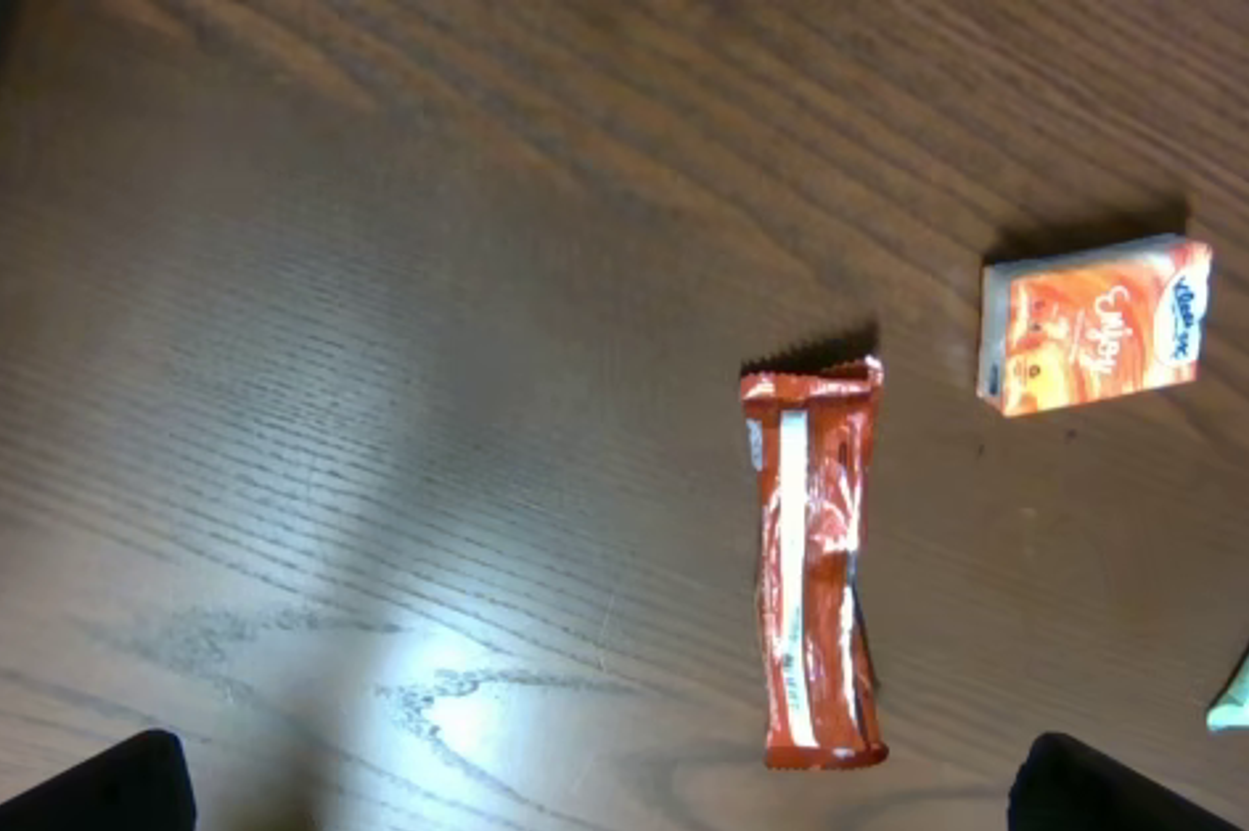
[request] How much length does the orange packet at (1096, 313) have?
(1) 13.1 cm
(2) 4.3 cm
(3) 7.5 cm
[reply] (3)
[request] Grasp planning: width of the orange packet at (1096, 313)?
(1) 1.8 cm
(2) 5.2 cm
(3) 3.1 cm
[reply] (2)
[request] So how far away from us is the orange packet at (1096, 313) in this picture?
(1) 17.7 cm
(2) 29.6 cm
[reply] (2)
